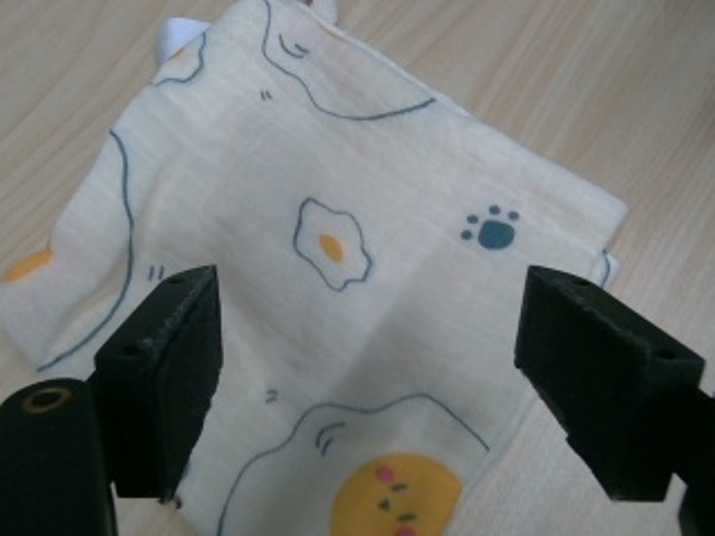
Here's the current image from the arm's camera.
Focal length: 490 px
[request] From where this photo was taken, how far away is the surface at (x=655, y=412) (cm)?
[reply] 7.1 centimetres
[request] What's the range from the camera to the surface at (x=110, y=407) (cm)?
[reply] 6.6 centimetres
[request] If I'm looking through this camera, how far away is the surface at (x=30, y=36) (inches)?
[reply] 7.1 inches
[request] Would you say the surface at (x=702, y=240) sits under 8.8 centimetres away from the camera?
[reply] Nope
